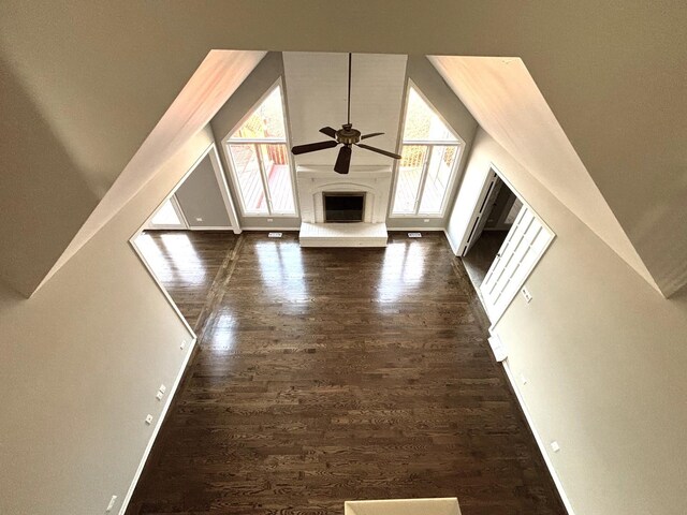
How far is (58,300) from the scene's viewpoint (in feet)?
8.31

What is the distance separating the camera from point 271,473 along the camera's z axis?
3.60 meters

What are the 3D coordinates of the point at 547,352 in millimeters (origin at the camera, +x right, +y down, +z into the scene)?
(2337, 1086, 3705)

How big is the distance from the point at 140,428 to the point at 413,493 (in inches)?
121

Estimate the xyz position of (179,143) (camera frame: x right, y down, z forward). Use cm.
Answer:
(-156, -109, 308)

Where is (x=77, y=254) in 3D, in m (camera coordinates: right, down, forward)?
(-2.21, -0.02, 2.70)

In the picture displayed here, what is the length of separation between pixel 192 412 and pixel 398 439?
2577 millimetres

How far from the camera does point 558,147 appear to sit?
2150mm

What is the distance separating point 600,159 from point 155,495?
16.1 feet

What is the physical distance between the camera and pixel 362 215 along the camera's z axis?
21.5 ft

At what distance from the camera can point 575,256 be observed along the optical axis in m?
3.23

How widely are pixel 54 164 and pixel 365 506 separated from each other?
118 inches

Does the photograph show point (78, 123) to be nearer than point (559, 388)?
Yes

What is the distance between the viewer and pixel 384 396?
425 cm

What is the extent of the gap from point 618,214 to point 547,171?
0.86 meters

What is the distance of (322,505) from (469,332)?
310 cm

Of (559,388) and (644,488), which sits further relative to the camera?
(559,388)

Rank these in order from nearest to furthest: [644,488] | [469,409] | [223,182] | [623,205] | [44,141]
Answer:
[44,141] < [623,205] < [644,488] < [469,409] < [223,182]

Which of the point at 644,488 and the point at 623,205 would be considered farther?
the point at 644,488

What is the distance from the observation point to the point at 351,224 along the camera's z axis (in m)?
6.63

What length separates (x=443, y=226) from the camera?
6926 mm

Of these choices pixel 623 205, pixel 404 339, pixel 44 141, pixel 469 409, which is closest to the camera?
pixel 44 141

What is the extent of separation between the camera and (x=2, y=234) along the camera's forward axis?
1.86m
